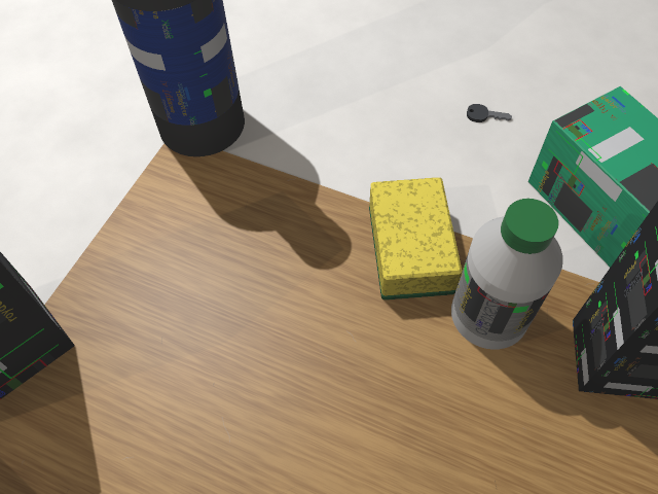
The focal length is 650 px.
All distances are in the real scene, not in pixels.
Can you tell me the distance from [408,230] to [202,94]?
0.189 m

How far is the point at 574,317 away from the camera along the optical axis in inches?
18.59

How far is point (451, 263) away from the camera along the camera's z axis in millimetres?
458

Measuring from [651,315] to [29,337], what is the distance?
0.375 meters

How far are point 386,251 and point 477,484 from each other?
0.165 metres

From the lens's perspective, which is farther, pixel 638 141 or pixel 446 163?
pixel 446 163

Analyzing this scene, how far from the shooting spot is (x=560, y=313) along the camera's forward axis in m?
0.474

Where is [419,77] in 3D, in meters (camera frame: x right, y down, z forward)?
(0.085, -0.158, 0.605)

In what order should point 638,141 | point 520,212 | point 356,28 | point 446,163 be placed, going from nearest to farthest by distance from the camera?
point 520,212 < point 638,141 < point 446,163 < point 356,28

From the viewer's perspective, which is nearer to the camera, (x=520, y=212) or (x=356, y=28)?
(x=520, y=212)

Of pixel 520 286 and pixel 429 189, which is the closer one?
pixel 520 286

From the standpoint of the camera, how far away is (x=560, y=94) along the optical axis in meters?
0.591

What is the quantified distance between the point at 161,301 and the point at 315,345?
4.75 inches

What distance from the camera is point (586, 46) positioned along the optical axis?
0.623 m

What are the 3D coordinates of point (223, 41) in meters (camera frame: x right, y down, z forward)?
(-0.078, -0.153, 0.483)

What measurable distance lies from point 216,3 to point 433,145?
21.7cm

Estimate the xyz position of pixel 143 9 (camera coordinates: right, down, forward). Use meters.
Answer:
(-0.122, -0.156, 0.428)

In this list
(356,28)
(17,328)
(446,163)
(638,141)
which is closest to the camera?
(17,328)

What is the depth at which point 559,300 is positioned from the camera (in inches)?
18.88

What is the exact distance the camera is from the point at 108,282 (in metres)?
0.494

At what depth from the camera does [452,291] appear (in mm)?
479

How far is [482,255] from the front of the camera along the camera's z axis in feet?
1.290

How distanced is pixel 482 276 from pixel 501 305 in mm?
25
